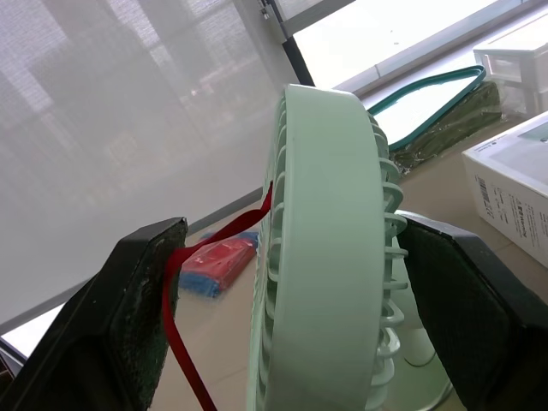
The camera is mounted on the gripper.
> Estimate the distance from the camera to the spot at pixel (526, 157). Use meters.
about 0.29 m
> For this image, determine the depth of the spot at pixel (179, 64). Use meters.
about 0.65 m
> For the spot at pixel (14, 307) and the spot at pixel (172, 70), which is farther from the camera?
the spot at pixel (14, 307)
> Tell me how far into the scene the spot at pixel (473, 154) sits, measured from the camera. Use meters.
about 0.33 m
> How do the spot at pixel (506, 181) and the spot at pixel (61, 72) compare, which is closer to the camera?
the spot at pixel (506, 181)
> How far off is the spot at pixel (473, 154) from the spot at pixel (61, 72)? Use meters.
about 0.69 m
